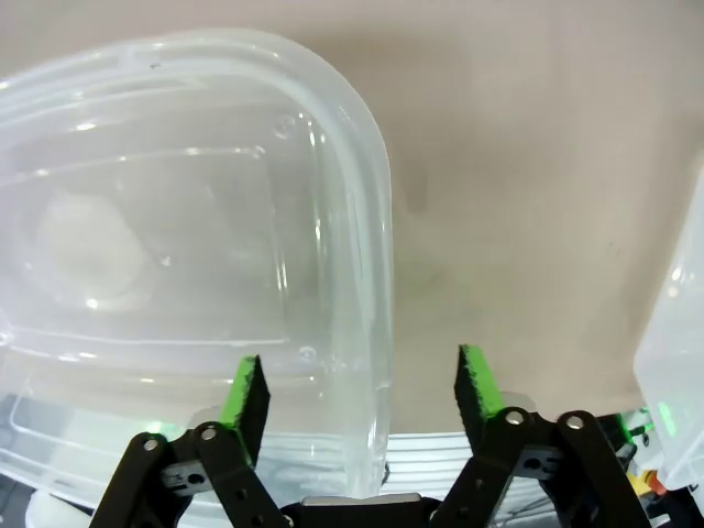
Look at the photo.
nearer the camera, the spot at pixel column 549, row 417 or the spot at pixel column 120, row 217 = the spot at pixel column 120, row 217
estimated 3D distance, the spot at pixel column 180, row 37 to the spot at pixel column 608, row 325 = 11 inches
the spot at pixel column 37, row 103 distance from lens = 6 inches
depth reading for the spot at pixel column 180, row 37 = 5 inches
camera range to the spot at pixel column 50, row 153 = 6 inches
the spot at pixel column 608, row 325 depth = 9 inches
